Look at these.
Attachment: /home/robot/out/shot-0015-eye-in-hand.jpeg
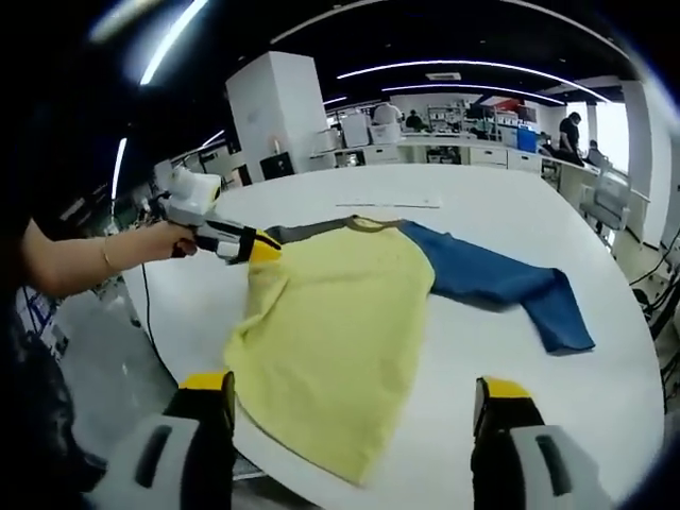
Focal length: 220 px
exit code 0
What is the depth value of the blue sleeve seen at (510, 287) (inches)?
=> The blue sleeve seen at (510, 287) sits about 9.3 inches away.
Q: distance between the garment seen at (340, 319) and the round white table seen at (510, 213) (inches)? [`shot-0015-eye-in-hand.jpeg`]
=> 18.6 inches
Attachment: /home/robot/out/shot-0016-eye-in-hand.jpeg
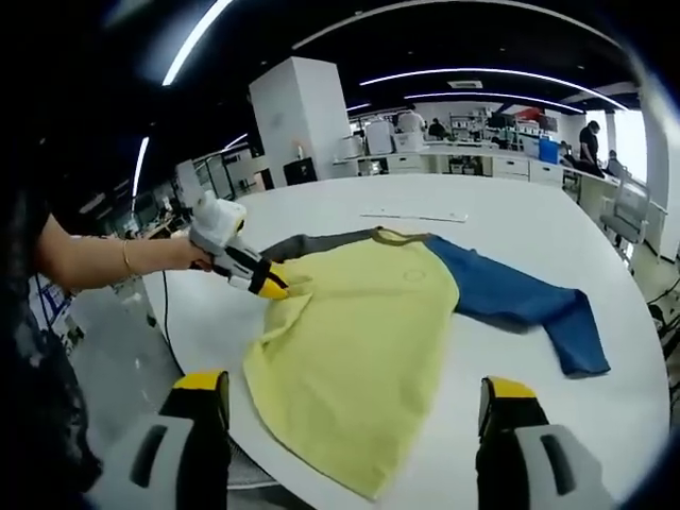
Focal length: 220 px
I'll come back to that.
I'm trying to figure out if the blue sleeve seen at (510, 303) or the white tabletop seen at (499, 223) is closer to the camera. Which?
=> The blue sleeve, by the look of it.
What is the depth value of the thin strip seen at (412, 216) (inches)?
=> Roughly 21.9 inches from the viewpoint.
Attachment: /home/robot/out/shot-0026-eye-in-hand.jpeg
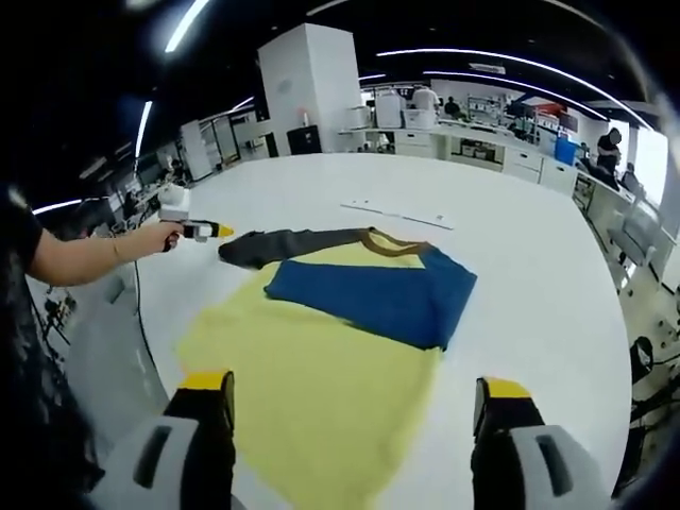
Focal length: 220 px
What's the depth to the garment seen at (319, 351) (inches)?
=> 10.5 inches, roughly.
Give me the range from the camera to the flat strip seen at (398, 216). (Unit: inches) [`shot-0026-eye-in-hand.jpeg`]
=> The camera is 19.6 inches from the flat strip seen at (398, 216).
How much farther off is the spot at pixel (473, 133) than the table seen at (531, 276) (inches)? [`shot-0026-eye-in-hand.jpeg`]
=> Around 65.1 inches, I think.
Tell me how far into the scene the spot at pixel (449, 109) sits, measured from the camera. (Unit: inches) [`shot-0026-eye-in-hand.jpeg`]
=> 159.6 inches, roughly.
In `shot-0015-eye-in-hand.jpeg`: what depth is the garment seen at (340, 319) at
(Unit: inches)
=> Looks like 10.5 inches.
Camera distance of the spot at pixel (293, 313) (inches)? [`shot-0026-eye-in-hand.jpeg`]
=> The camera is 12.3 inches from the spot at pixel (293, 313).
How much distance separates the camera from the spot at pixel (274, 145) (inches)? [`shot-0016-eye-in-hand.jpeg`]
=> About 108.6 inches.
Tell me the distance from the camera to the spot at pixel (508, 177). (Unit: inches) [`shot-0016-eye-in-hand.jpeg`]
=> The spot at pixel (508, 177) sits about 65.6 inches away.
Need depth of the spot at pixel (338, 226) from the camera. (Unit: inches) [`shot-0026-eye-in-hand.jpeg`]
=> Maybe 19.5 inches.
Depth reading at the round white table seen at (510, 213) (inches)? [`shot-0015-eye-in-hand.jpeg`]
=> It's about 16.7 inches away.
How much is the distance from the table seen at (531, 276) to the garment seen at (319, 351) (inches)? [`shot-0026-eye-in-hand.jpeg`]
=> Around 14.7 inches.
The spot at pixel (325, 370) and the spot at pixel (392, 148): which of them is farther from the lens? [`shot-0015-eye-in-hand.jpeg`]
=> Probably the spot at pixel (392, 148).
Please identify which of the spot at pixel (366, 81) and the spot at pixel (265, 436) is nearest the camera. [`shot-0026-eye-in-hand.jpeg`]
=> Looks like the spot at pixel (265, 436).
